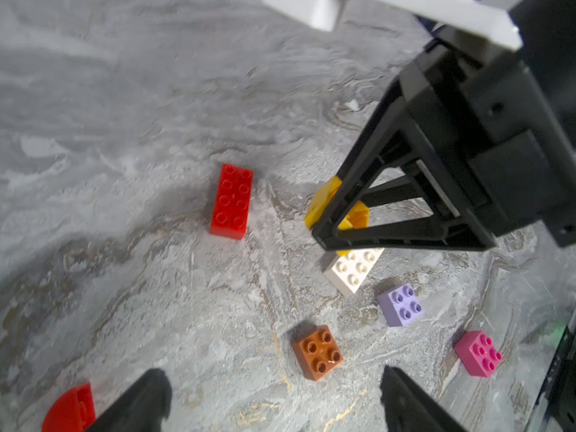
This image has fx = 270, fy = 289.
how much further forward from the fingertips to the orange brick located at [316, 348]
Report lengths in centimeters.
9.9

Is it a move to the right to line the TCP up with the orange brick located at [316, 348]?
yes

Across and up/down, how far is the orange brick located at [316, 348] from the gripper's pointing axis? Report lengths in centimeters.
right by 3.3, down by 9.7

